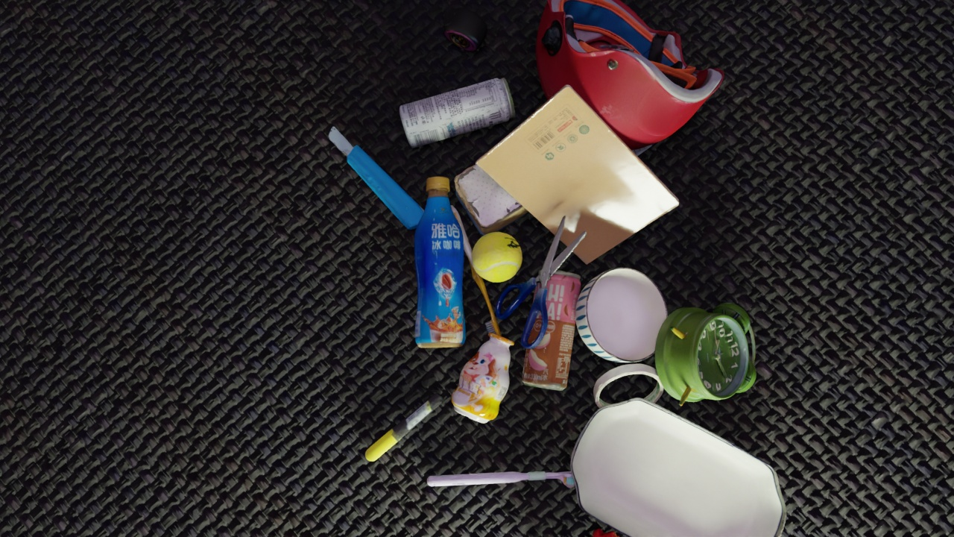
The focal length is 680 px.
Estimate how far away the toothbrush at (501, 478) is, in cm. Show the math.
Opposite edges: (427, 478), (574, 480)
Real size parallel to the image plane: about 18.6 cm
Size in the image = sqrt((574 - 427)^2 + (480 - 478)^2) = 147 px
Depth = focal length * real size / size in the image = 680 * 18.6 / 147 = 86.0 cm
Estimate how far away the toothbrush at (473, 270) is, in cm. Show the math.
Opposite edges: (451, 205), (499, 336)
Real size parallel to the image plane: about 18.3 cm
Size in the image = sqrt((499 - 451)^2 + (336 - 205)^2) = 140 px
Depth = focal length * real size / size in the image = 680 * 18.3 / 140 = 88.9 cm
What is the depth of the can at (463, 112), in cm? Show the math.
Opposite edges: (403, 129), (511, 97)
Real size parallel to the image plane: about 15.0 cm
Size in the image = sqrt((511 - 403)^2 + (129 - 97)^2) = 113 px
Depth = focal length * real size / size in the image = 680 * 15.0 / 113 = 90.3 cm
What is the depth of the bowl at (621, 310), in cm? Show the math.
Opposite edges: (621, 268), (621, 362)
Real size parallel to the image plane: about 11.8 cm
Size in the image = 362 - 268 = 94 px
Depth = focal length * real size / size in the image = 680 * 11.8 / 94 = 85.4 cm
